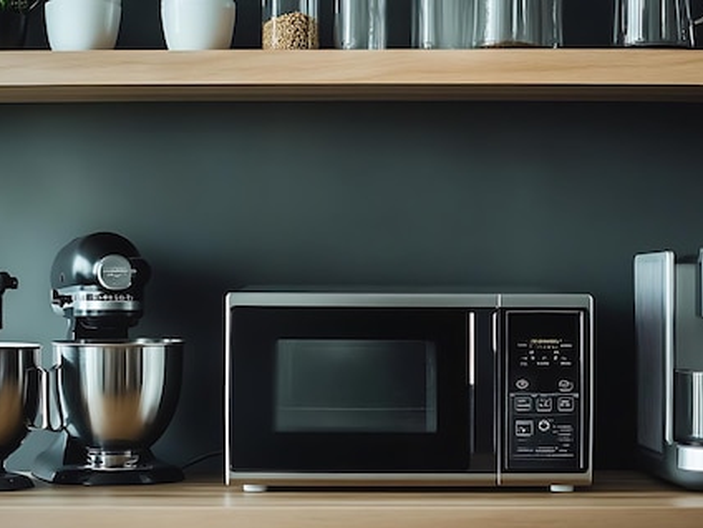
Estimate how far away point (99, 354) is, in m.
2.156
